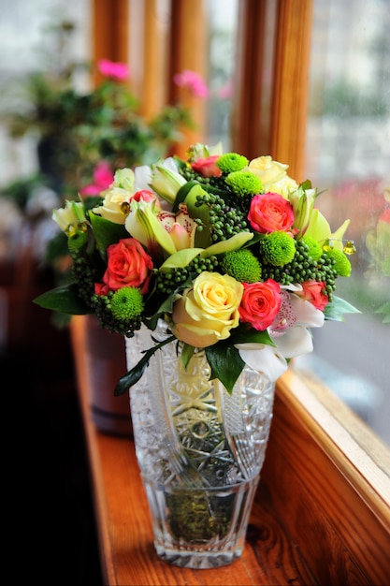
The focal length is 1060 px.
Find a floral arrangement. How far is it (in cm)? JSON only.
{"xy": [206, 261], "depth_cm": 96.7}
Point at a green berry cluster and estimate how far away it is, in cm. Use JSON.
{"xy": [304, 269], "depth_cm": 97.1}
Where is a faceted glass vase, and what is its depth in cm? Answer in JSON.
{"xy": [197, 452], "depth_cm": 107.4}
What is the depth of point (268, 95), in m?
1.348
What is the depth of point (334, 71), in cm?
122.8
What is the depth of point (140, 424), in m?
1.118
